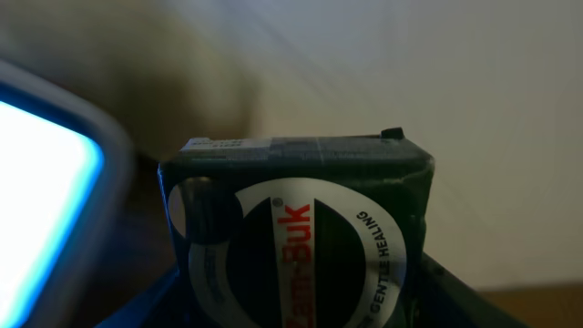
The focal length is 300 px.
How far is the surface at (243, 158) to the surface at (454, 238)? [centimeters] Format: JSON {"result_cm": 35.8}
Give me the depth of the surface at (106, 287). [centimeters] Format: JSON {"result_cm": 17.4}
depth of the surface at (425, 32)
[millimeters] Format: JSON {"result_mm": 136}
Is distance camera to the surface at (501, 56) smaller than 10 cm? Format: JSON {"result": false}
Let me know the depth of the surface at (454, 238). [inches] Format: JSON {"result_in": 13.6}
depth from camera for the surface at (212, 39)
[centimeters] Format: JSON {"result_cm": 13.9}
